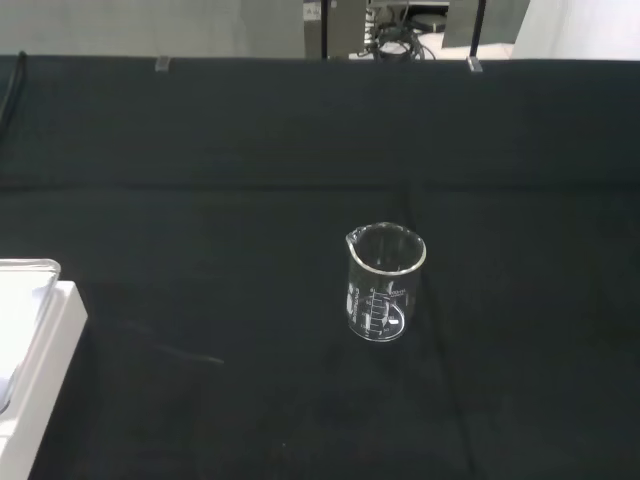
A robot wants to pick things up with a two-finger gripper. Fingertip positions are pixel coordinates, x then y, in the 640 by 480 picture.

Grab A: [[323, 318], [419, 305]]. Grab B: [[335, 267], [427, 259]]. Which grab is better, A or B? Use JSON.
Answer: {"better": "B", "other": "slips"}

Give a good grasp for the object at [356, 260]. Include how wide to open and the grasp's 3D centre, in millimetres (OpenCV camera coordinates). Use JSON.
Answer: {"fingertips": [[333, 258], [431, 272]], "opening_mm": 90, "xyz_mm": [54, 23, 558]}

